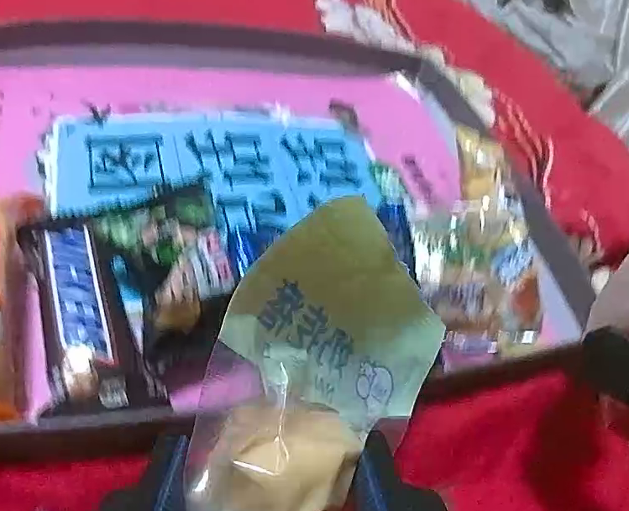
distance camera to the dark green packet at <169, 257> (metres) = 0.162
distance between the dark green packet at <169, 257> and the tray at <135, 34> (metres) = 0.174
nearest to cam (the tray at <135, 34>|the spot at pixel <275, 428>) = spot at pixel <275, 428>
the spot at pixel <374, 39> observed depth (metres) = 0.422
